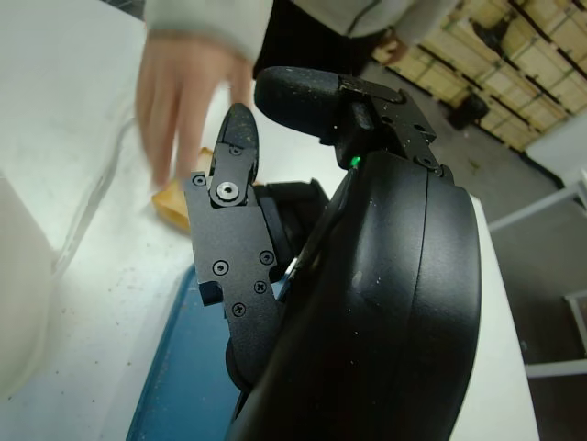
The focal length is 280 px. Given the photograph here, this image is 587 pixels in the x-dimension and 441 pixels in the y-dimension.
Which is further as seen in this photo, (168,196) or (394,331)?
(168,196)

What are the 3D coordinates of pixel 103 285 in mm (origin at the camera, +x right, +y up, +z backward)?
(-144, -55, -218)

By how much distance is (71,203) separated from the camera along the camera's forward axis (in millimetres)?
234

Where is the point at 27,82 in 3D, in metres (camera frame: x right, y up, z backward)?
(-0.253, 0.131, -0.264)

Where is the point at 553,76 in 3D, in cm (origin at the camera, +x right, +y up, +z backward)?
(284.0, 146.1, -279.7)

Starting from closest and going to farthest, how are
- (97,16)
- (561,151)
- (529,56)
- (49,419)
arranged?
(49,419) < (97,16) < (529,56) < (561,151)

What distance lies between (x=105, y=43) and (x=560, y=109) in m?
4.494

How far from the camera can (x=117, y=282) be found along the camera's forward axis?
0.735 feet

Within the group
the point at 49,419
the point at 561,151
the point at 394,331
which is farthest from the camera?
the point at 561,151

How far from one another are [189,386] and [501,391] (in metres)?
0.407

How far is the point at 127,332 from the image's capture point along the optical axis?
0.695 feet

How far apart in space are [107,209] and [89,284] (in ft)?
0.219

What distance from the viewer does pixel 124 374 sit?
20.0 centimetres

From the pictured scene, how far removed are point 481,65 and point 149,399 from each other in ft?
12.221

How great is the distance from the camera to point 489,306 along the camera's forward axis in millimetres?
427

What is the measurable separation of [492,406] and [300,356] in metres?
0.446

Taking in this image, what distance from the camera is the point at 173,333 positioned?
0.735 ft

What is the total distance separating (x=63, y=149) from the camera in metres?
0.252

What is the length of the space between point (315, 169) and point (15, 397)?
373 mm

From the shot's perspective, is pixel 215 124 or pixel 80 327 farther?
pixel 215 124

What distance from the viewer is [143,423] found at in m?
0.190

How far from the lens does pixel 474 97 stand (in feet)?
9.632

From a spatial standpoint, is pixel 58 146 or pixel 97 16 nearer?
pixel 58 146
